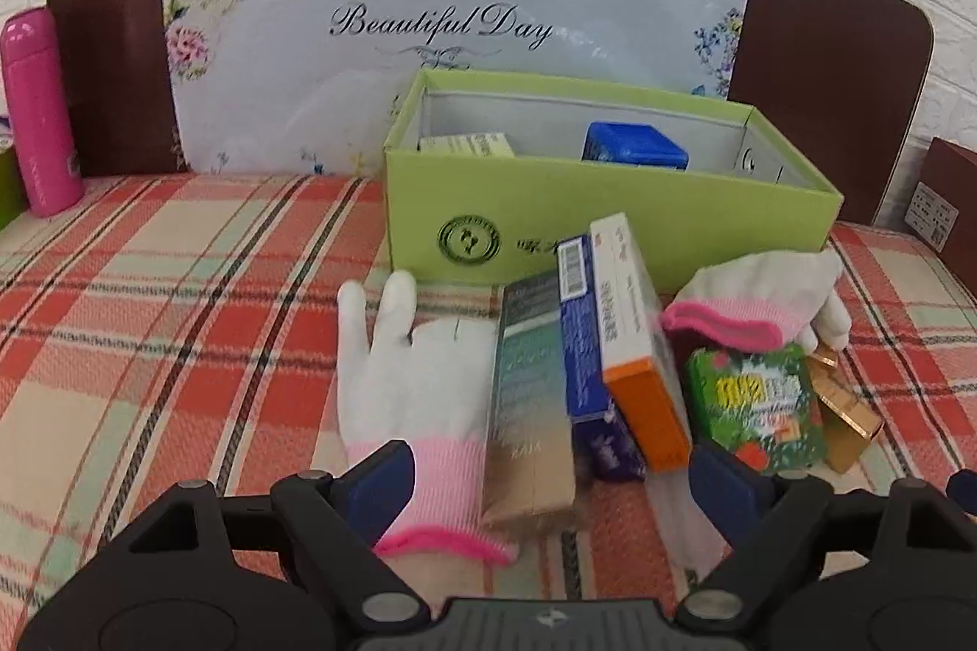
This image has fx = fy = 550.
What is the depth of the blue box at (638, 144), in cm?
36.3
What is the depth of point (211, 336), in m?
0.263
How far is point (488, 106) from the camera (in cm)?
40.1
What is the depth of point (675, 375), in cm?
23.2
